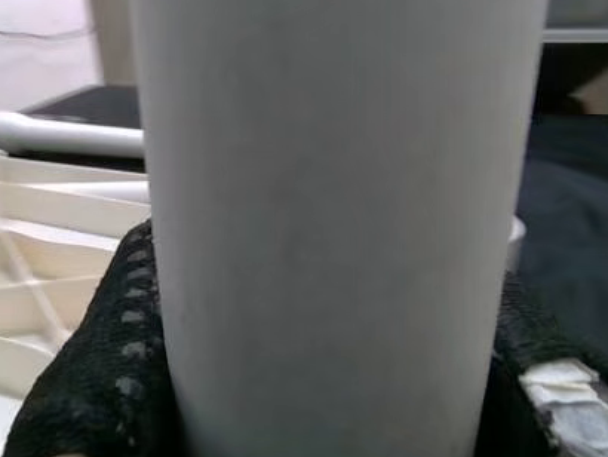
Query: Determine whether the leg at 334,150 is positioned at a distance of less than 10 cm from the camera.
1) No
2) Yes
Result: 2
Query: Determine whether pixel 412,393 is positioned at a distance of less than 10 cm from the camera.
1) No
2) Yes
Result: 2
Query: Determine whether pixel 181,422 is positioned at a distance of less than 10 cm from the camera.
1) No
2) Yes
Result: 2
Query: Determine whether pixel 186,266 is positioned at a distance of less than 2 cm from the camera.
1) No
2) Yes
Result: 1
Query: Determine whether pixel 604,193 is positioned at a distance of less than 30 cm from the camera.
1) Yes
2) No
Result: 2
